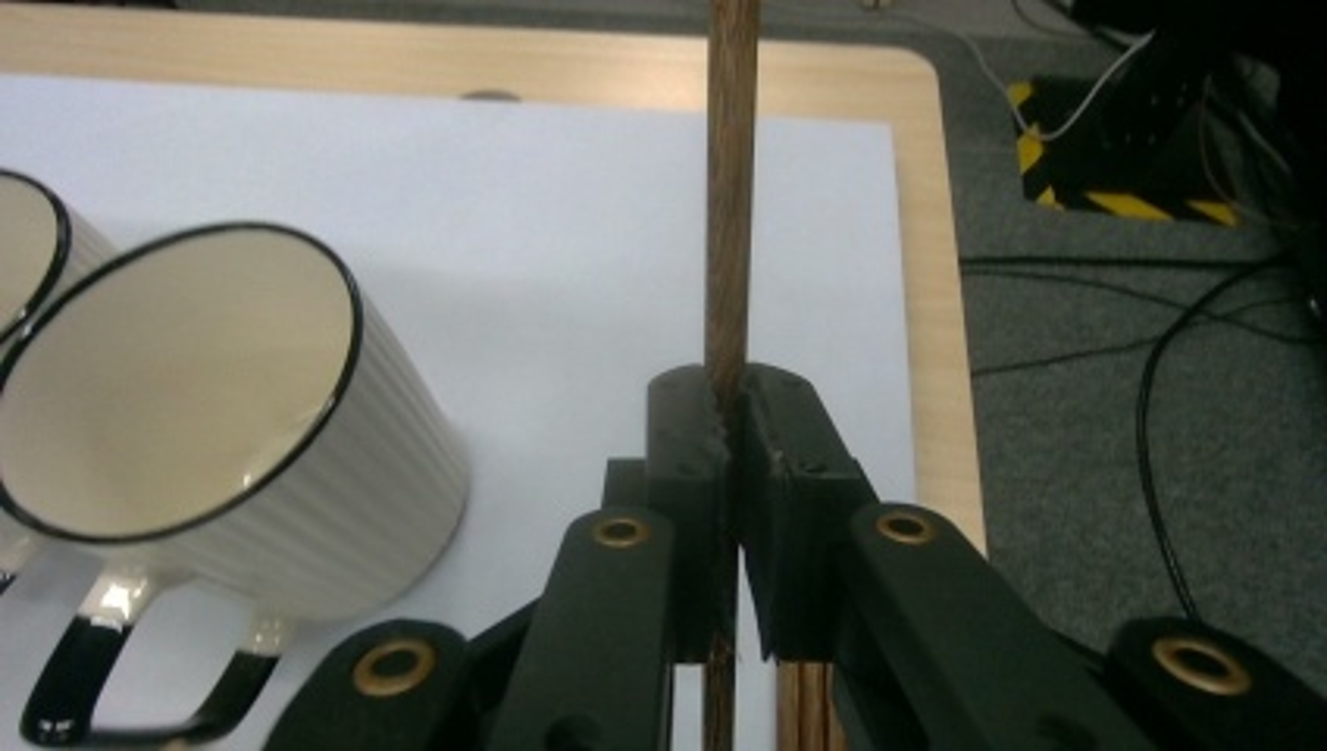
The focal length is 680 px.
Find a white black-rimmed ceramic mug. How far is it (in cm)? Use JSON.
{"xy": [233, 445], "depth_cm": 21.8}
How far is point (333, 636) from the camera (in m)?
0.22
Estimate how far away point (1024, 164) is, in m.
1.25
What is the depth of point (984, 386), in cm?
103.4
